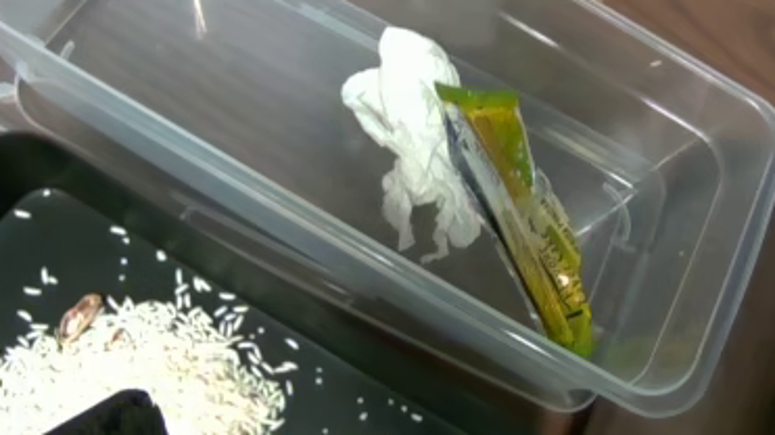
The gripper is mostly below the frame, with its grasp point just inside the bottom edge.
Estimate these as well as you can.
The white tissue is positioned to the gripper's left.
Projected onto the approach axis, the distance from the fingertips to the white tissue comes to 8.9 inches.
